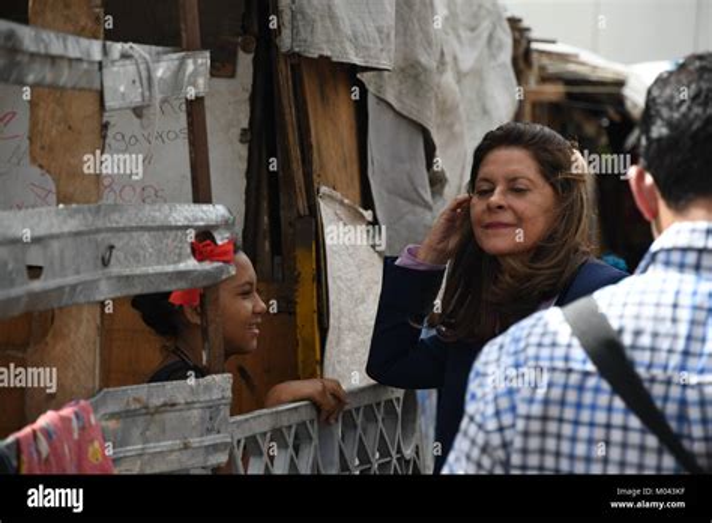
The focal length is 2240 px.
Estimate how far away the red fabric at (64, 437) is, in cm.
460.8
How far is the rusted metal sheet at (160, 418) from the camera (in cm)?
553.6
